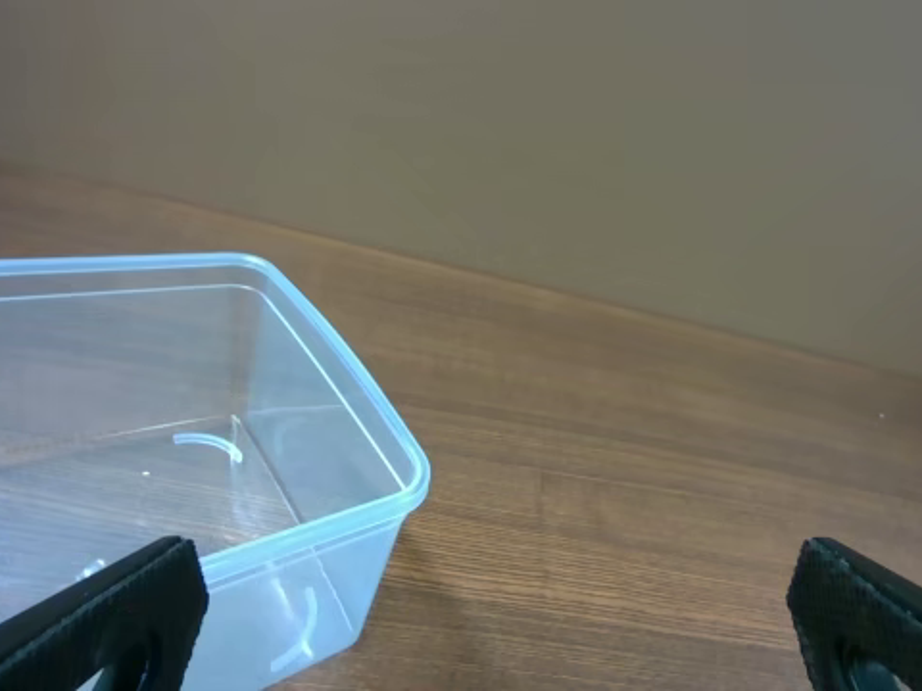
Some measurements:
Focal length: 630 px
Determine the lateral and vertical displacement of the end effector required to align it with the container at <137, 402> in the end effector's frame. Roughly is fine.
left: 185 millimeters, down: 92 millimeters
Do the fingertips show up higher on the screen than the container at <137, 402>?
no
